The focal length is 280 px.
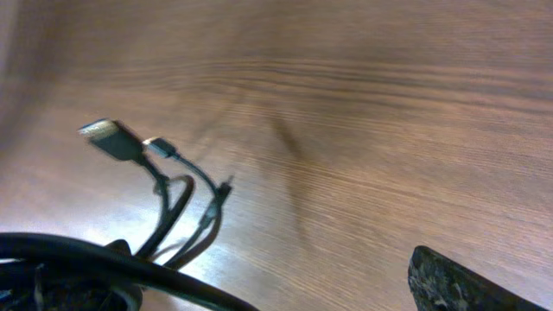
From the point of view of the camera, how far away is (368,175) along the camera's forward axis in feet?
0.766

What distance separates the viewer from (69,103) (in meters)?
0.509

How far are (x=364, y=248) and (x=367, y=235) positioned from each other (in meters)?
0.011

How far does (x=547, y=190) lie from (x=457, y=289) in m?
0.167

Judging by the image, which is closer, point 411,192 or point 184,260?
point 411,192

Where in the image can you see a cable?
[130,263]

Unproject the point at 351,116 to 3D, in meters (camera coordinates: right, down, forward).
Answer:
(0.068, -0.034, 0.247)

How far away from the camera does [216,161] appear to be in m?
0.317

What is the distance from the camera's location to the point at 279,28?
0.977 feet

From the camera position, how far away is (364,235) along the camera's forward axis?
229mm

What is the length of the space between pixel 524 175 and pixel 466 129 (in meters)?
0.046

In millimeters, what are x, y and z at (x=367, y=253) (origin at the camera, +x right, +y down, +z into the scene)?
(76, 80, 226)

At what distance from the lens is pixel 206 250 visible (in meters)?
0.308

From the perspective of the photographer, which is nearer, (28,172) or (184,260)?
(184,260)

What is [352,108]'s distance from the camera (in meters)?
0.248

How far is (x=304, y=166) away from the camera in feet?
0.863
